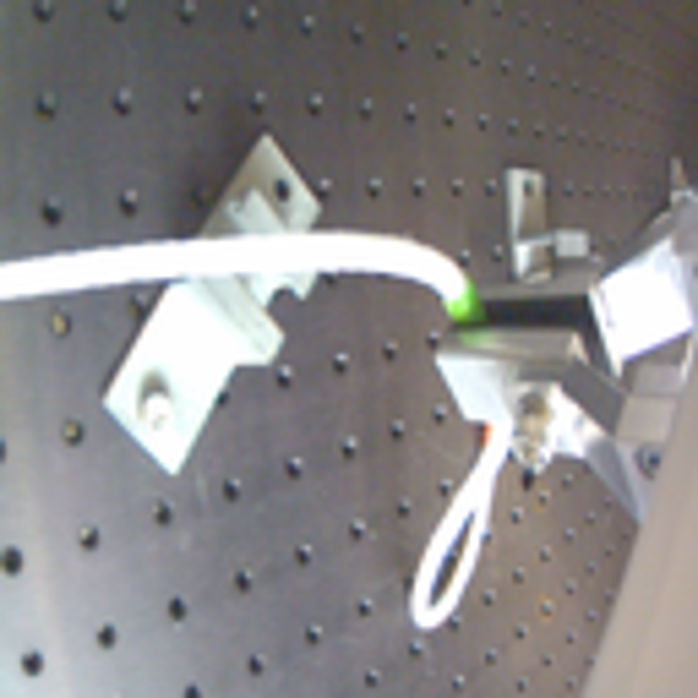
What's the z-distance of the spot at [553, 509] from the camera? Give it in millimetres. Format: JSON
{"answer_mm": 291}
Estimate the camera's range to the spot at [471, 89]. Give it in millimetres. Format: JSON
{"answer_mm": 260}
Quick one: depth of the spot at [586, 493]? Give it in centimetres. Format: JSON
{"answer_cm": 31.1}
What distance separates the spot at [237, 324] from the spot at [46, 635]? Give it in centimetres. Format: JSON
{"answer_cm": 9.0}
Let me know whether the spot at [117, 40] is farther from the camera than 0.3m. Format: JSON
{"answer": false}
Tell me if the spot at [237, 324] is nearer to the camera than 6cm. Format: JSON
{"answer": false}
